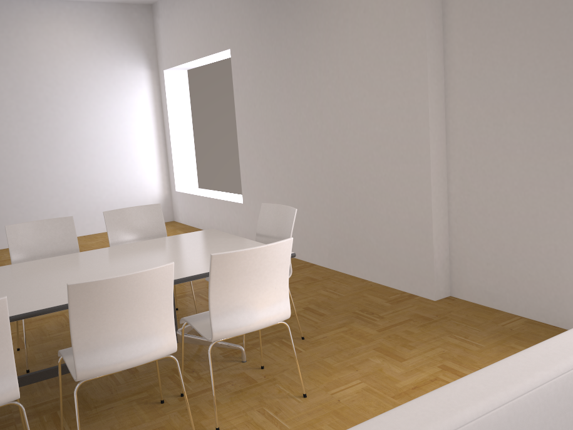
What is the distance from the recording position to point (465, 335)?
3807mm

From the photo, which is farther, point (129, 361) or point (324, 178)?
point (324, 178)

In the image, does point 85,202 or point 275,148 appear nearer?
point 275,148

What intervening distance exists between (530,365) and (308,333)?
267 cm

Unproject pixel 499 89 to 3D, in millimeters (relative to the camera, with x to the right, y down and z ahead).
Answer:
(1516, -894, 3933)

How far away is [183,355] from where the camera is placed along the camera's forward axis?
3.18m

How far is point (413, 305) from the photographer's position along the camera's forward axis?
4.47 meters

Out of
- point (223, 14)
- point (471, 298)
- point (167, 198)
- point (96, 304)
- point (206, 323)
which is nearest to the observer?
point (96, 304)

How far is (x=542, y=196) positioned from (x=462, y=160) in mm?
711

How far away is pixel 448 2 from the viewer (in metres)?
4.18

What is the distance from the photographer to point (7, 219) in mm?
7990

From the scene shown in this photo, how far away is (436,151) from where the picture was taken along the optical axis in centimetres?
436

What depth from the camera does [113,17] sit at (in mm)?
8475

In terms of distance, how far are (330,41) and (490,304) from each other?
2.72m

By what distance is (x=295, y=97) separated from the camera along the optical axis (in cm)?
578

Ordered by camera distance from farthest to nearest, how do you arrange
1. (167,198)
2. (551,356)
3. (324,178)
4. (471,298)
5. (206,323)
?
(167,198) → (324,178) → (471,298) → (206,323) → (551,356)

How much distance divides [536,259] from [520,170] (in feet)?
2.08

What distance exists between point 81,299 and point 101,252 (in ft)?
5.08

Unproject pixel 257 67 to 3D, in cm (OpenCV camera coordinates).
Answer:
(-34, -169, 634)

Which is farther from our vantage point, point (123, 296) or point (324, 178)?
point (324, 178)

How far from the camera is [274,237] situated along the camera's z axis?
4.06 meters

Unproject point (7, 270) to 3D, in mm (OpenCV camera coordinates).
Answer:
(-1771, 351, 3532)

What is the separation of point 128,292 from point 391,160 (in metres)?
2.86
